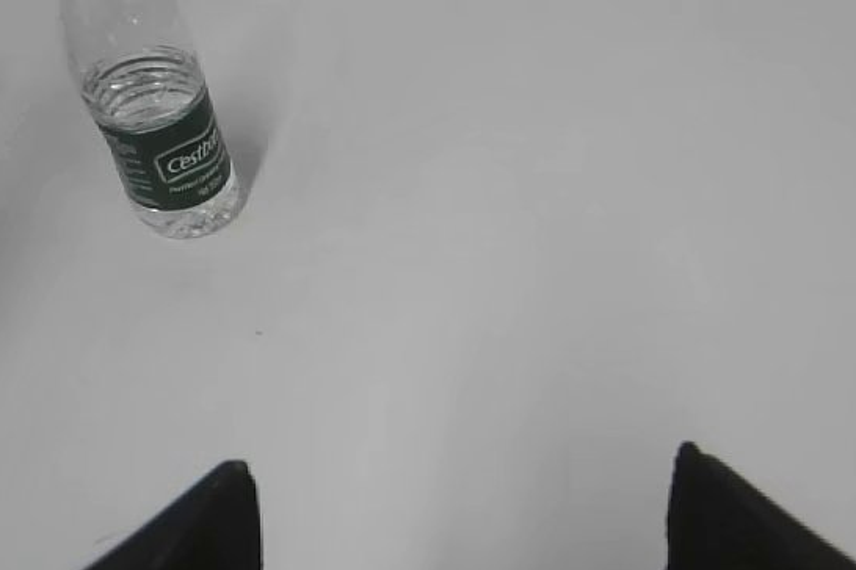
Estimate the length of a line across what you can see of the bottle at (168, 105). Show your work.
True size ≈ 5.4 cm
Edge pixels: (99, 129), (209, 92)
Size in pixels = sqrt((209 - 99)^2 + (129 - 92)^2) = 116 px
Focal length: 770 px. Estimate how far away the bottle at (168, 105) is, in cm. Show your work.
Distance from the camera = focal length * true size / size in pixels = 770 * 5.4 / 116 = 35.8 cm
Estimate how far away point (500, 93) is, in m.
0.505
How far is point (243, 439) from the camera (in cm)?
35.8
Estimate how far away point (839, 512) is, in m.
0.343
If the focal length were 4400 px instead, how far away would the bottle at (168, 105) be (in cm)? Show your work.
Distance from the camera = focal length * true size / size in pixels = 4400 * 5.4 / 116 = 204.8 cm
